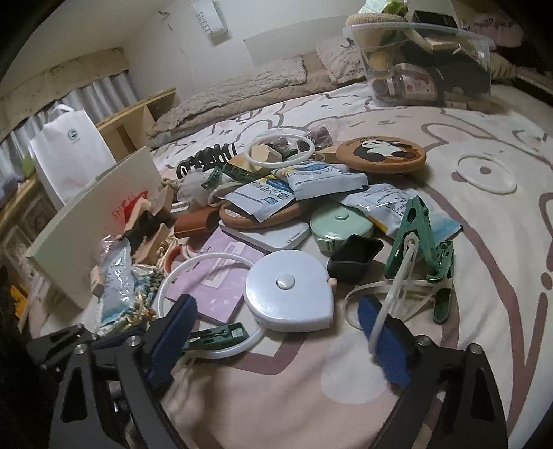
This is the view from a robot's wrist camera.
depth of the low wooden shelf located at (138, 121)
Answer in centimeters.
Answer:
90.1
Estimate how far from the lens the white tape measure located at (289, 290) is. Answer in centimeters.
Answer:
11.5
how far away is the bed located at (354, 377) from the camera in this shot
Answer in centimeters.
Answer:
7.9
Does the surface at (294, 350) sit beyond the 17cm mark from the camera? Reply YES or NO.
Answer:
NO
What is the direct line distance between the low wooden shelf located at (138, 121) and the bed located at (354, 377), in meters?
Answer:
1.388
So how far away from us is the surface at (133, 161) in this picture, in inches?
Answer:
12.3
